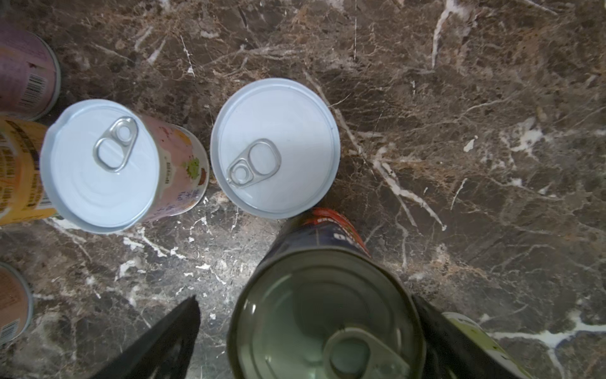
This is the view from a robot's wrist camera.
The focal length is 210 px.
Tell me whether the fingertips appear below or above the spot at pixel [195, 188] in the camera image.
below
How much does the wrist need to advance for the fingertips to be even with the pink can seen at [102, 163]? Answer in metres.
0.061 m
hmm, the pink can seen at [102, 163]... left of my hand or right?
left
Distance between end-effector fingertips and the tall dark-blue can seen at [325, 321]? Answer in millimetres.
21 mm
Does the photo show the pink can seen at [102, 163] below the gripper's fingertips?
no
